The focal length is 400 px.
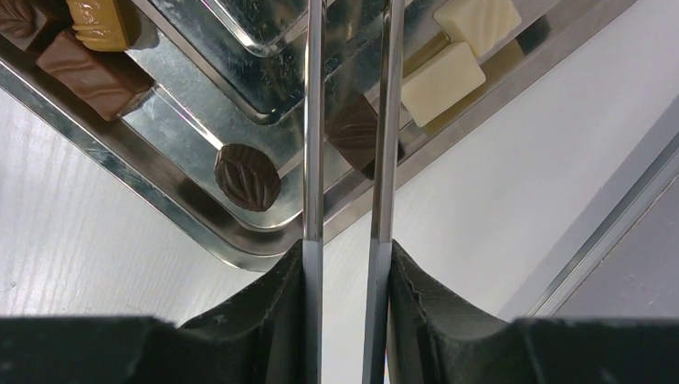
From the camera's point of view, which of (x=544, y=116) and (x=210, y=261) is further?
(x=210, y=261)

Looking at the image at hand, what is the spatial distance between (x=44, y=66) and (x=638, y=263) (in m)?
0.362

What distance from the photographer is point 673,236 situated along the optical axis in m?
0.257

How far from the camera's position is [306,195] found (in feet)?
0.378

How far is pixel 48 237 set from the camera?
20.9cm

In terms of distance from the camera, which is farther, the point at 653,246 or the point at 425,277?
the point at 653,246

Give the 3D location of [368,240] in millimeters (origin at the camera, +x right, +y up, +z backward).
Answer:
(17, -28, -225)

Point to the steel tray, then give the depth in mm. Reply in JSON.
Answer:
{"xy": [175, 118], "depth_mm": 187}

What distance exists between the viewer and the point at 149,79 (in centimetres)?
17.7

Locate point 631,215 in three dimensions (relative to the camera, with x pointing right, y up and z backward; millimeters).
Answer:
(190, -15, -250)

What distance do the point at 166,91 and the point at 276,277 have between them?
12.1 centimetres

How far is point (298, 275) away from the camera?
105mm

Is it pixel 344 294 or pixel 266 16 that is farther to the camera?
pixel 344 294

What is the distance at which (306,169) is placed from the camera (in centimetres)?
11.6

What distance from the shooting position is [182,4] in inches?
6.59

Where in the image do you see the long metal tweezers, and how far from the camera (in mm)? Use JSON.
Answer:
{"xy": [312, 118], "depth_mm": 116}

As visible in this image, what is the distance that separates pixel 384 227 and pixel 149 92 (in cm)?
13.1

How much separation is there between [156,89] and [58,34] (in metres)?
0.039

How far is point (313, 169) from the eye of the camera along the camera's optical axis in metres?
0.115
